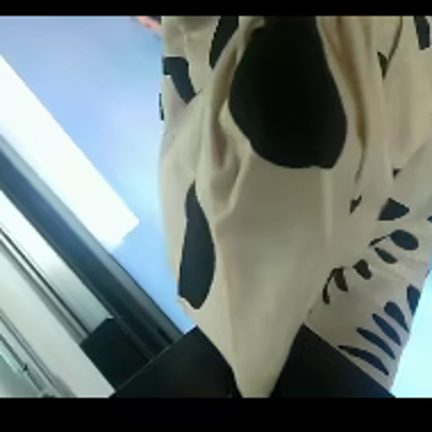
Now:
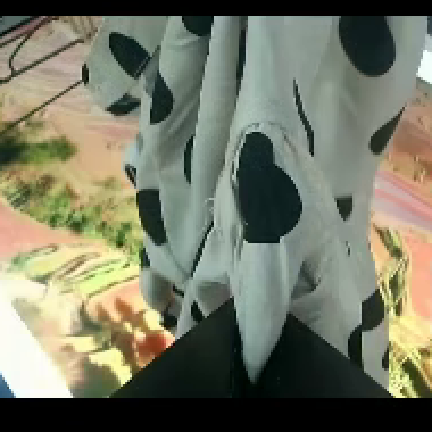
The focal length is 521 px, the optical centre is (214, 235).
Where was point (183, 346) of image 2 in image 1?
on the gripper
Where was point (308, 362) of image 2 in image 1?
on the gripper
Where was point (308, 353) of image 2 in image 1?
on the gripper
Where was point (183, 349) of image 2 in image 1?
on the gripper
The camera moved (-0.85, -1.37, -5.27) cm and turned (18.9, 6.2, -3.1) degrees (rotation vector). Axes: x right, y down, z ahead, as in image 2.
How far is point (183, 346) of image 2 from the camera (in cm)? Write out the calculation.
Same point in image 1: it moves with the camera, so can't triangulate
Estimated depth ~ 12.7 cm
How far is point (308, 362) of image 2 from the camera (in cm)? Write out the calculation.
Same point in image 1: it moves with the camera, so can't triangulate
Estimated depth ~ 12.0 cm
